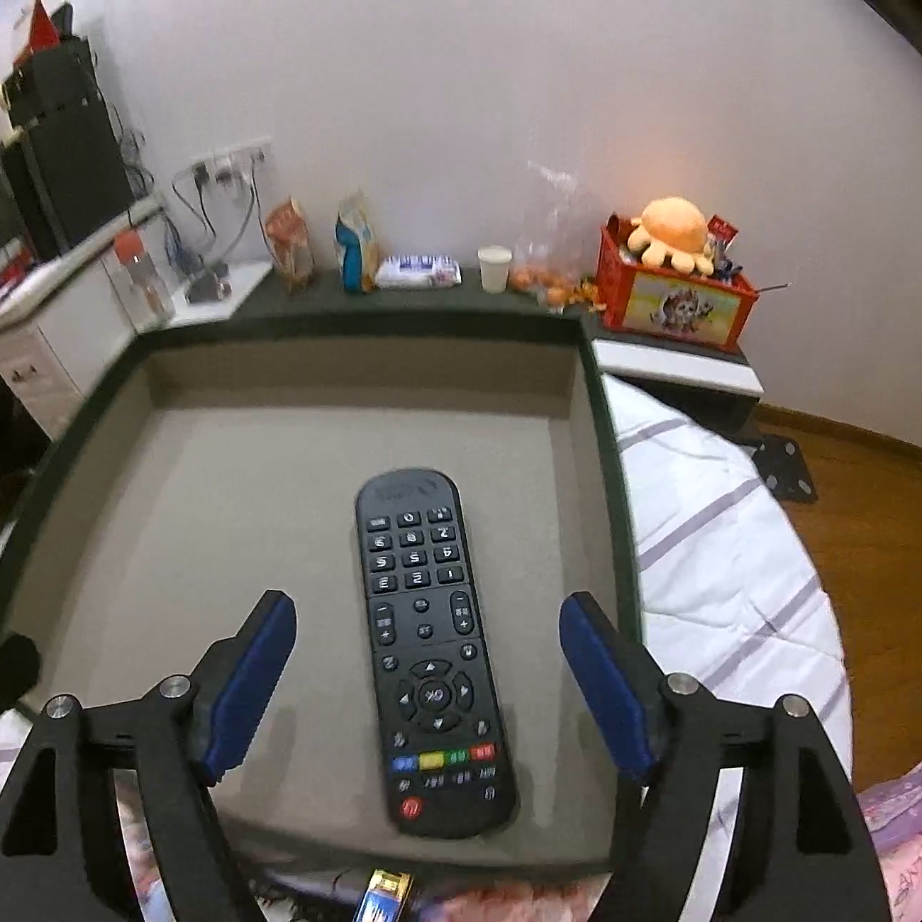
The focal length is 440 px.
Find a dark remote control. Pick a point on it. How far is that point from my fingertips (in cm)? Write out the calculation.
Where the fingertips would meet: at (428, 607), depth ≈ 12.9 cm
Dark remote control: at (447, 763), depth ≈ 12.7 cm
Ahead = object depth - fingertip depth = 12.7 - 12.9 = -0.2 cm
Right of the fingertips ≈ 0.6 cm
Down from the fingertips ≈ 5.7 cm
Distance = √(ahead² + right² + down²) = √((-0.2)² + 0.6² + 5.7²) = 5.7 cm
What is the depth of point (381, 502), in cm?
18.6
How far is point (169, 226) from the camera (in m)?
0.903
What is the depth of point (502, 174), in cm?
76.3
